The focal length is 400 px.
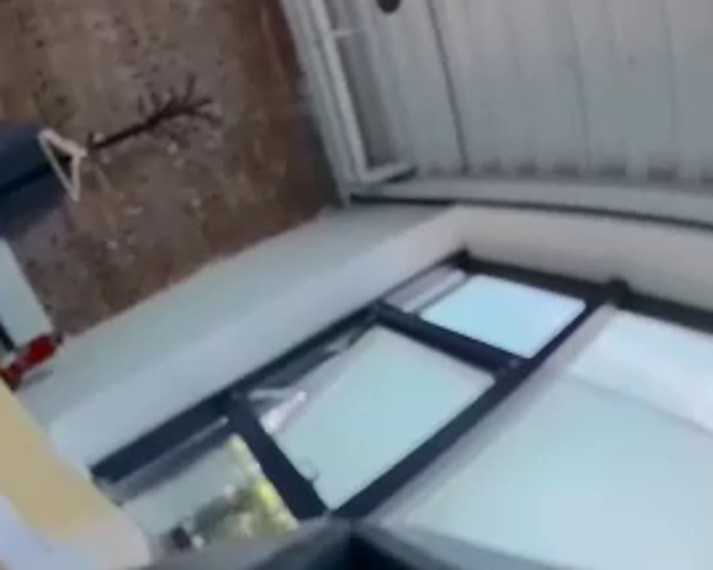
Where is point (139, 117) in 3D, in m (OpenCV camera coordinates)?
(-1.346, -1.069, 2.261)

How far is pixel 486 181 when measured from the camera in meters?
2.200

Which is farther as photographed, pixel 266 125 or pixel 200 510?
pixel 266 125

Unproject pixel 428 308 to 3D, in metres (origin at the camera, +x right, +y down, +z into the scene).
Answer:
(0.399, 0.130, 2.201)

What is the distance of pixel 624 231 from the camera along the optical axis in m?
1.532

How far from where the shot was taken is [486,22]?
1898 mm

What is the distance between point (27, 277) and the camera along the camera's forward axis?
2.028 m

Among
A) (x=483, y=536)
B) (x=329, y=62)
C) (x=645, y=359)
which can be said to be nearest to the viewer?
(x=483, y=536)

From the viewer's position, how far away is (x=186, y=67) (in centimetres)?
235.7

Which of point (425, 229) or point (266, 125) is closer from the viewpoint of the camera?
point (425, 229)

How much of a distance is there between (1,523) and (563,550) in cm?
110.7

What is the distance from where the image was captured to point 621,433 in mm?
1045

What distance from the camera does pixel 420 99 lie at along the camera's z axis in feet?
8.363

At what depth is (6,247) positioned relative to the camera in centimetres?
192.4

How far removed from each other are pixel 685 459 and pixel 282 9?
337.1 cm

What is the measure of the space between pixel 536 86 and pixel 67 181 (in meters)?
2.479

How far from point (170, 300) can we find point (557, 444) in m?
2.123

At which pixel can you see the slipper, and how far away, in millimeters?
(19, 534), 276 millimeters
